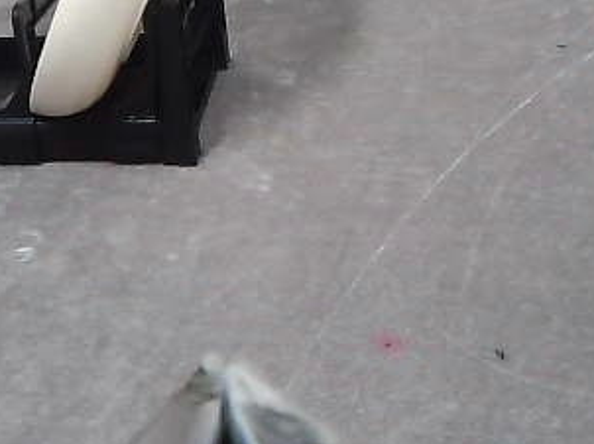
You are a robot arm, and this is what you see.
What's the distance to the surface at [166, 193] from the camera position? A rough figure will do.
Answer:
~0.40 m.
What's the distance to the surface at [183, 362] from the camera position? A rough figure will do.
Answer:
~0.31 m.
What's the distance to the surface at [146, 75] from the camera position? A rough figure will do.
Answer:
~0.41 m.
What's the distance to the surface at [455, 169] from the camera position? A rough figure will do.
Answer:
~0.40 m.
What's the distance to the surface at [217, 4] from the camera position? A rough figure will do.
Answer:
~0.48 m.
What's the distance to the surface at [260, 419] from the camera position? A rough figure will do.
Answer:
~0.11 m.
